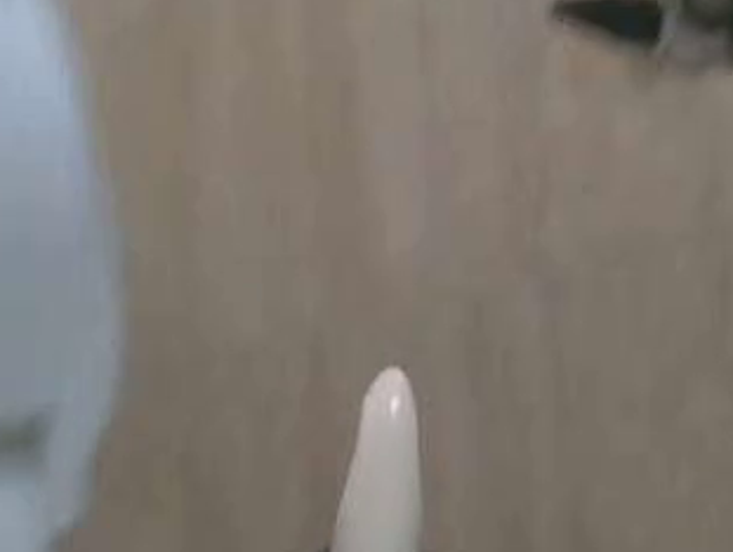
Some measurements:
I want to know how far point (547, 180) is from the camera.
It's 57.4 cm away.
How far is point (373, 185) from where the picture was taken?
About 61.5 cm from the camera.
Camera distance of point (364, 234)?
61.8 cm.
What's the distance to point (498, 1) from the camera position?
I'd estimate 58.9 cm.
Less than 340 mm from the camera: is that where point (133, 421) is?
nope
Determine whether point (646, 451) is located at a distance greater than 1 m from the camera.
nope
